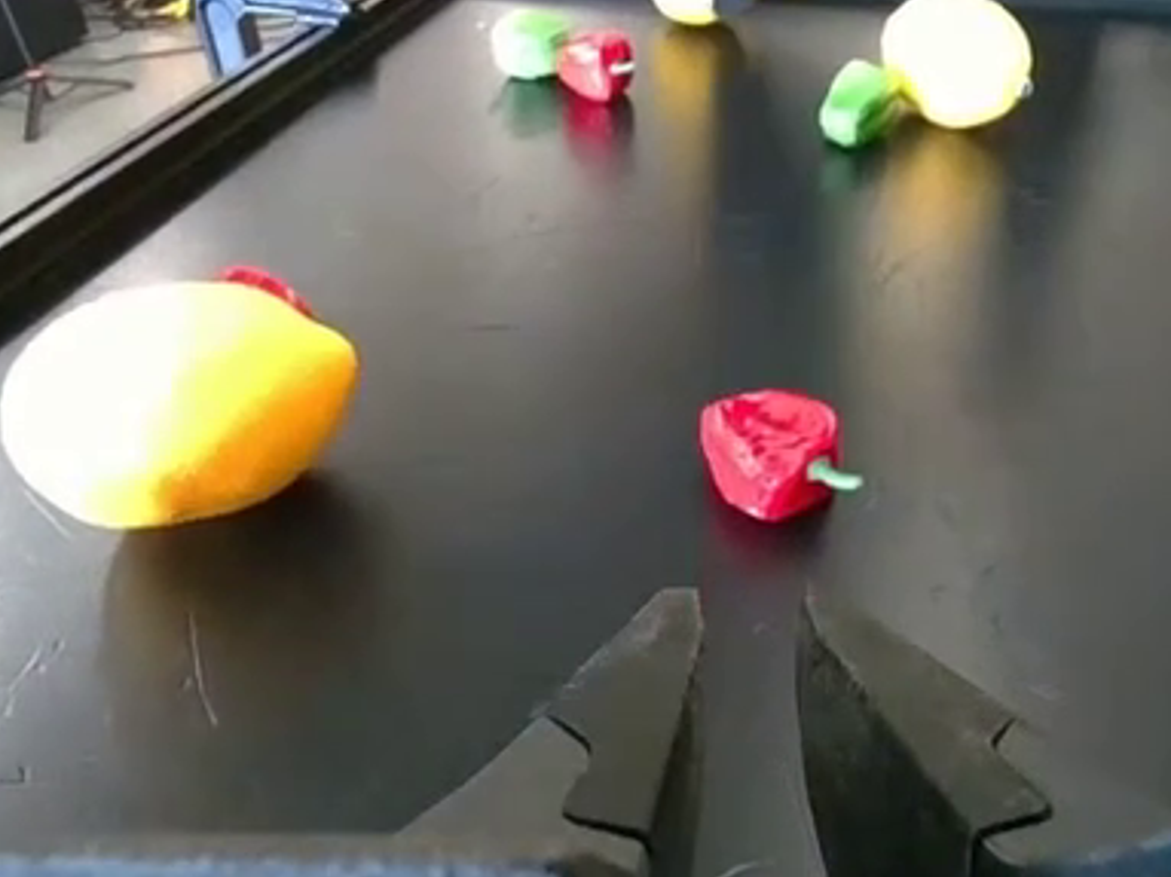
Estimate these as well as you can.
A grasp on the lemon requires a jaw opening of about 5.6 centimetres.
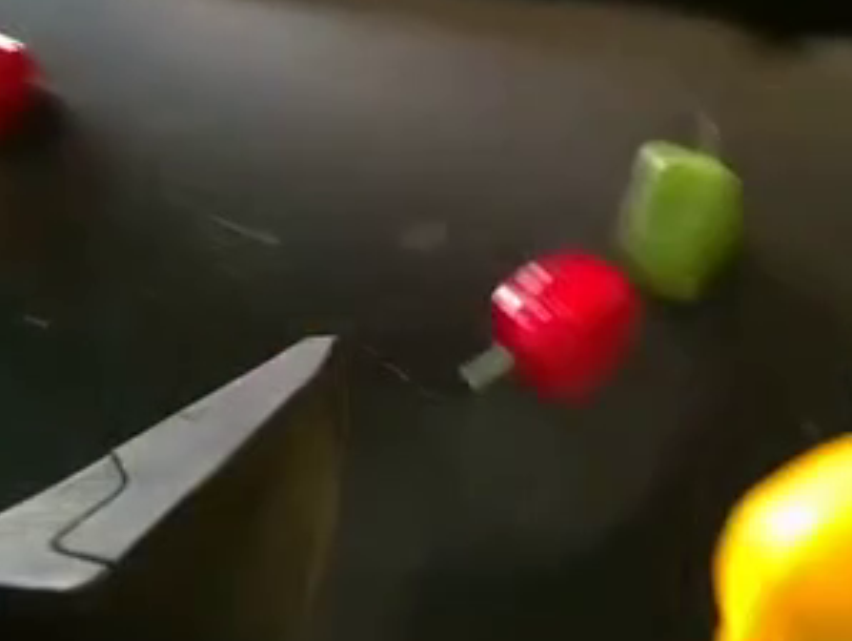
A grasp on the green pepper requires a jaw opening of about 3.3 centimetres.
